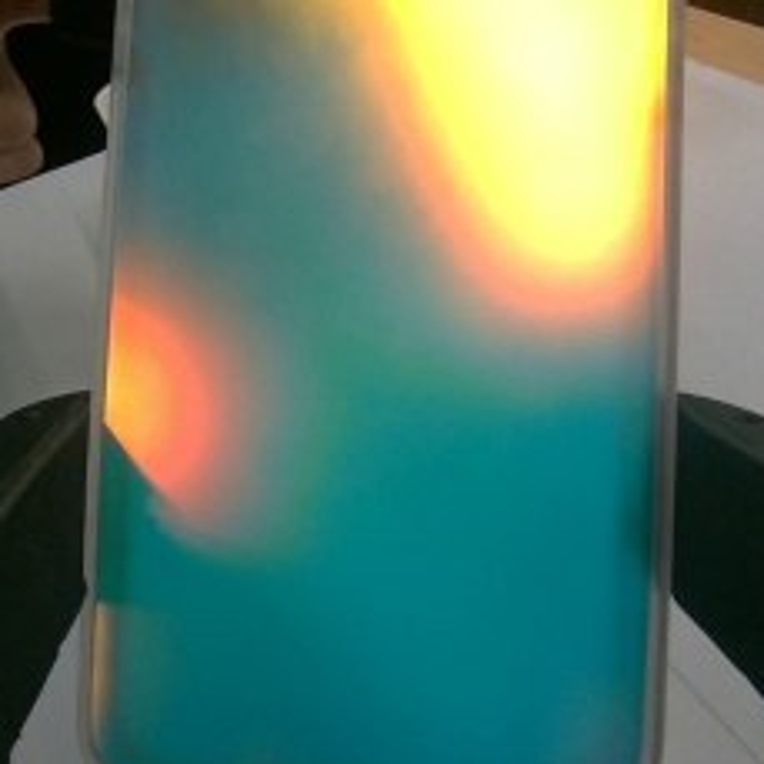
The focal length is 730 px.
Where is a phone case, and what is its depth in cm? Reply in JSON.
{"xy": [378, 538], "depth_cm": 8.1}
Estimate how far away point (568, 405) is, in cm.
8.1
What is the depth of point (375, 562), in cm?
8.1
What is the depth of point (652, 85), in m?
0.08
